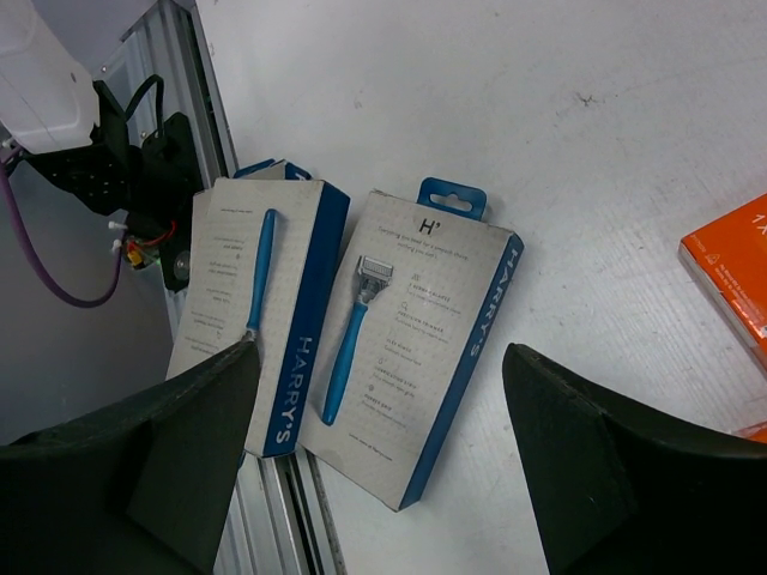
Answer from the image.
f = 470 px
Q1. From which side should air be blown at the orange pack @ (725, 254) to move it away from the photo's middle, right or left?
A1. left

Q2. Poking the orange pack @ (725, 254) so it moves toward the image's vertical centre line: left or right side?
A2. right

